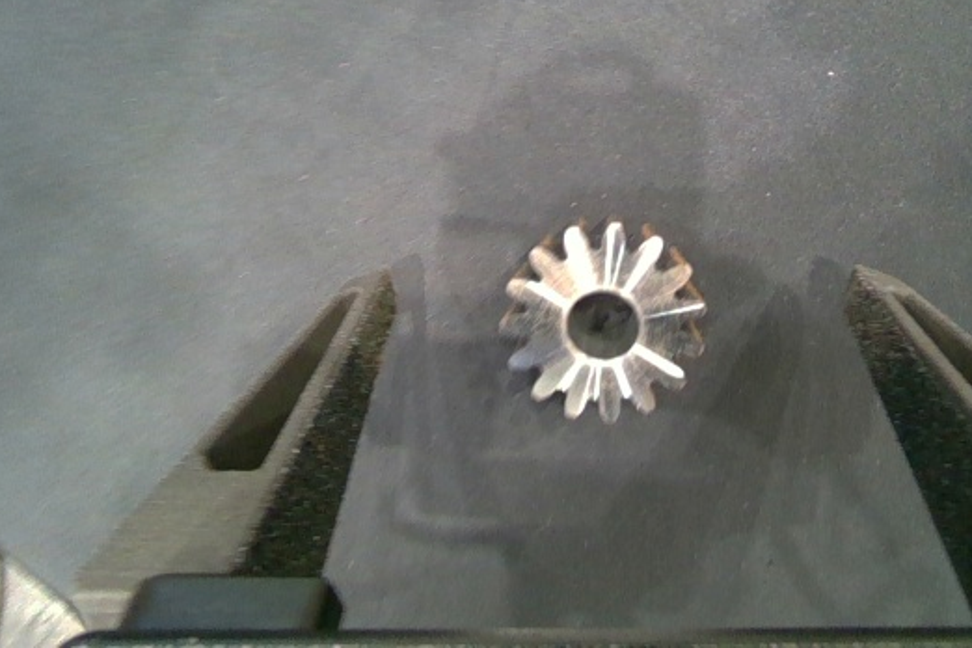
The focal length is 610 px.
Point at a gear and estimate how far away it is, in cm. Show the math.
Location: (602, 315)
Opposite edges: (540, 369), (684, 260)
Size in pixels = sqrt((684 - 540)**2 + (369 - 260)**2) = 181 px
True size ~ 3.7 cm
Depth = focal length * true size / size in pixels = 610 * 3.7 / 181 = 12.5 cm
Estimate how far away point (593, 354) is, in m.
0.12
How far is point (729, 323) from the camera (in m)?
0.15
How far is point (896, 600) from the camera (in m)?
0.16
